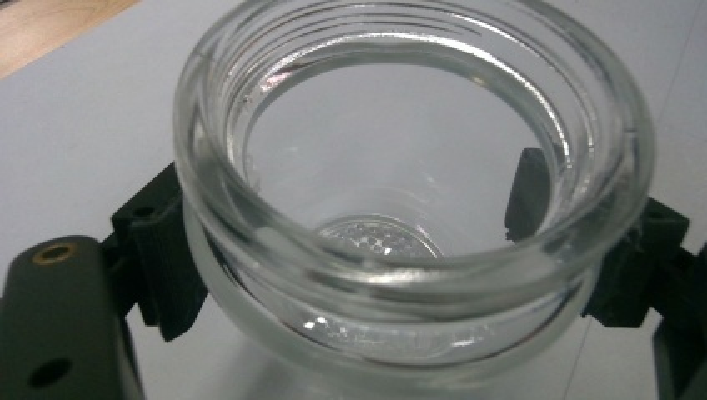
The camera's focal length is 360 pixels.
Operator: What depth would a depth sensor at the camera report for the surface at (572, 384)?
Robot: 12.8 centimeters
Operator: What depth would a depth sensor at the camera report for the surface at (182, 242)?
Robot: 7.8 centimeters
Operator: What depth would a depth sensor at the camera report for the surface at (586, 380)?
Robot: 12.8 centimeters
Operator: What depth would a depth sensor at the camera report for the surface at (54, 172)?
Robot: 16.4 centimeters
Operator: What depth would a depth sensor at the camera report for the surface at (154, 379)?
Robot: 12.4 centimeters
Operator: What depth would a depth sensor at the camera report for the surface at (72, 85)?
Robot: 19.1 centimeters
